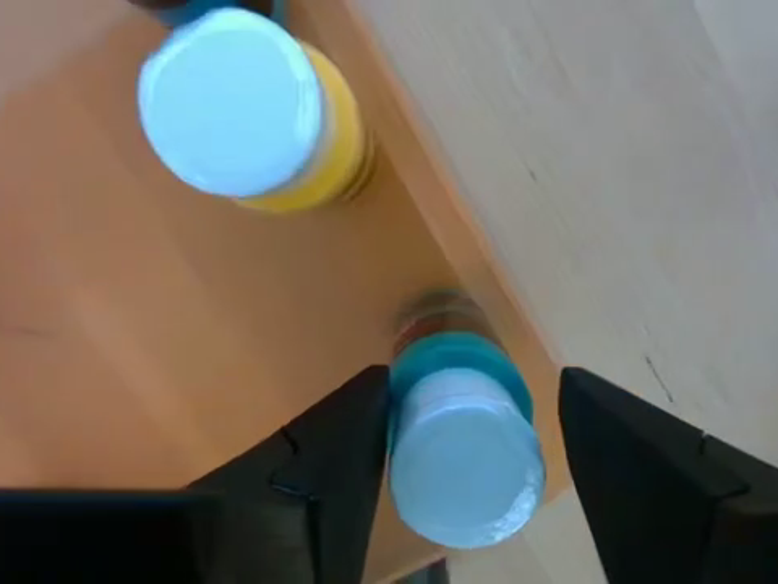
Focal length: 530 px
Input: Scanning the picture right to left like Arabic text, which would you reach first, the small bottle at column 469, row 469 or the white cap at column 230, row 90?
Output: the small bottle
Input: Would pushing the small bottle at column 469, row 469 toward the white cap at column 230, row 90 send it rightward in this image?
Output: no
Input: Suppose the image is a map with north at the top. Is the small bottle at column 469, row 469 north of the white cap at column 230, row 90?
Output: no
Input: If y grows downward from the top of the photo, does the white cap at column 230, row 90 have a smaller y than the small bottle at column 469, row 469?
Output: yes
